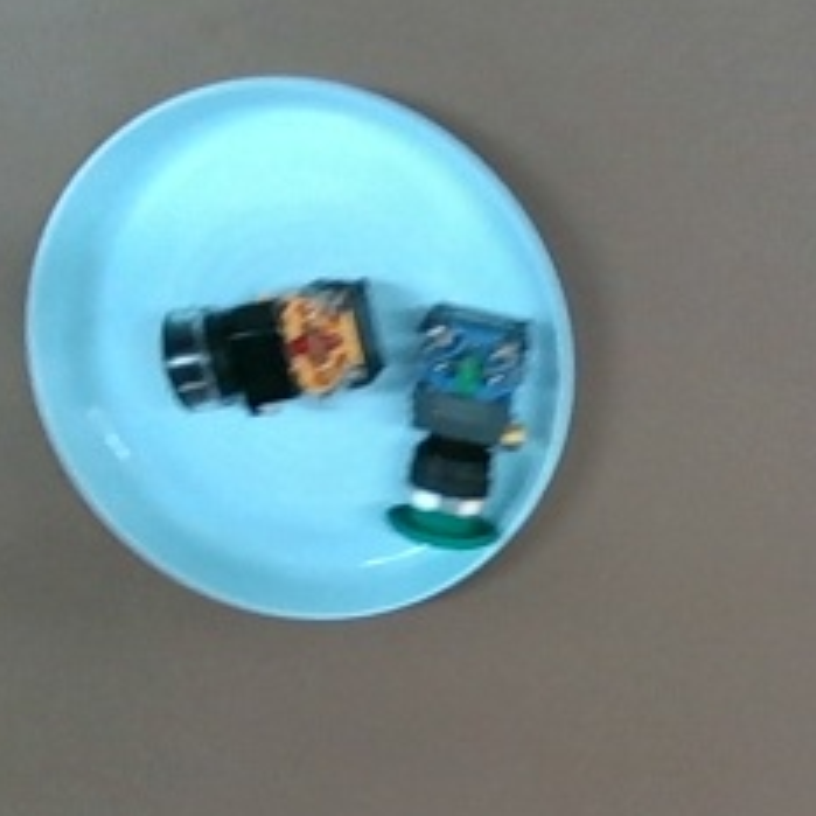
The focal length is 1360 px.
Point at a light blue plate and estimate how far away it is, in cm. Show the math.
Location: (257, 187)
Edge pixels: (29, 348), (572, 348)
Apparent size = 572 - 29 = 543 px
True size ~ 18.6 cm
Depth = focal length * true size / apparent size = 1360 * 18.6 / 543 = 46.6 cm
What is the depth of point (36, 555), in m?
0.508
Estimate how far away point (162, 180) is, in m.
0.453
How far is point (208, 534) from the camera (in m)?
0.495
